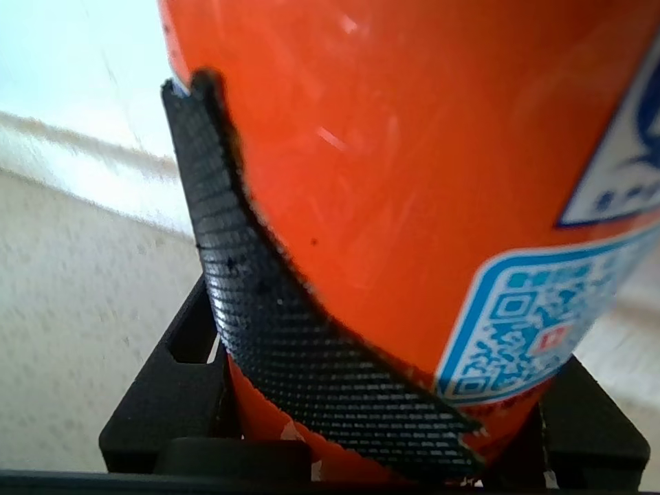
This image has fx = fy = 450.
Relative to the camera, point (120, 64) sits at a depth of 20.0 cm.
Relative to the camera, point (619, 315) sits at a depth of 17.4 cm.
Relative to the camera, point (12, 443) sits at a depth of 18.0 cm.
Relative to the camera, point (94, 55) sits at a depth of 20.3 cm.
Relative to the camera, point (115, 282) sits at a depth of 23.7 cm.
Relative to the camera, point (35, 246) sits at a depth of 25.7 cm.
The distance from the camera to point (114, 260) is 24.8 cm.
